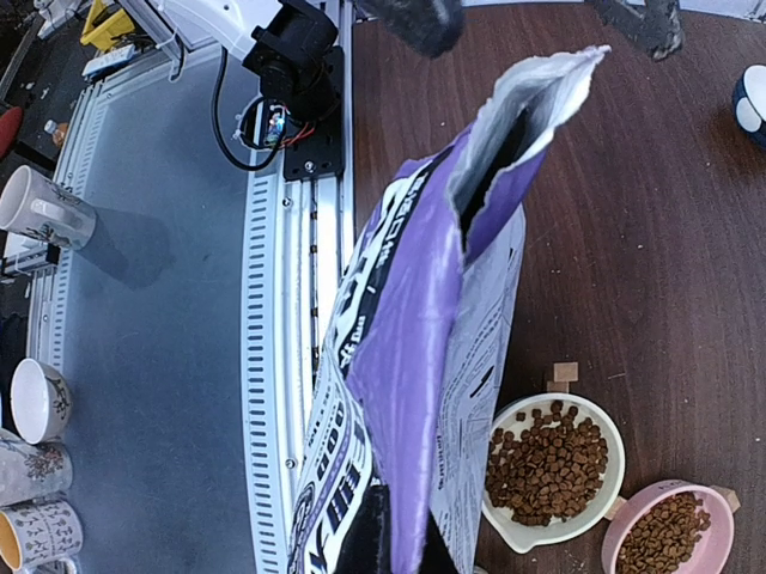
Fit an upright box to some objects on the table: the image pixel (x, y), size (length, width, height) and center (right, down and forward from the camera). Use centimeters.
- white bowl: [516, 417], [12.9, 11.9, 6.1], [14.5, 15.4, 29.7] cm

